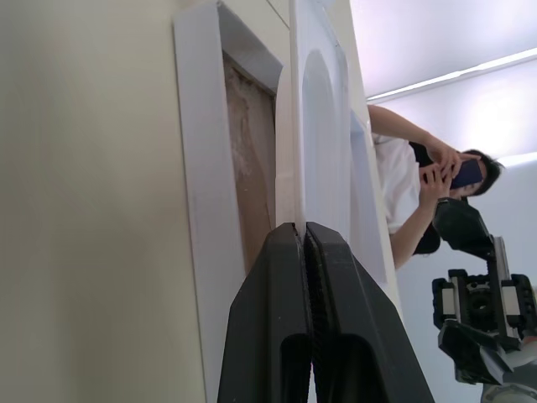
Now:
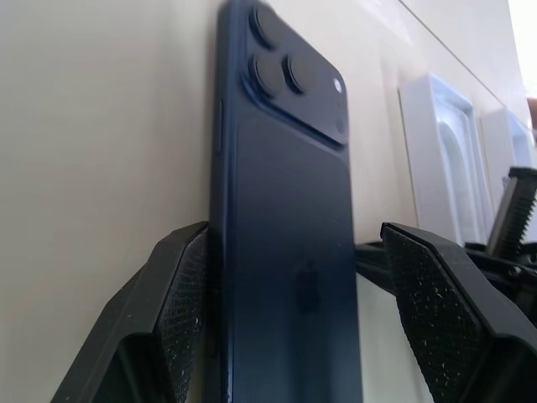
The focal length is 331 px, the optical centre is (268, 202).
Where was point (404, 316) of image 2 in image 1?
on the gripper
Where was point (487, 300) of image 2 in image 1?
on the gripper
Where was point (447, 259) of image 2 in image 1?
on the gripper
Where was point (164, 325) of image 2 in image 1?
on the gripper
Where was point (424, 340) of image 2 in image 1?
on the gripper
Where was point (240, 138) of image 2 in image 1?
out of view
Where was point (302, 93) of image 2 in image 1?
out of view
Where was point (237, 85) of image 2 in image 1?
out of view
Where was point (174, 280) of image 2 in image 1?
on the gripper
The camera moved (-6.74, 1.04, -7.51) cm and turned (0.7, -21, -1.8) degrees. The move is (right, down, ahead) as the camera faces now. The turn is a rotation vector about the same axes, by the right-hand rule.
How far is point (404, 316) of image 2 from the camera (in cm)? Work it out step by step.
In image 1: it moves with the camera, so can't triangulate
Depth ~ 8.8 cm
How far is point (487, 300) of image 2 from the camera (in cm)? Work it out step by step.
In image 1: it moves with the camera, so can't triangulate
Depth ~ 6.1 cm
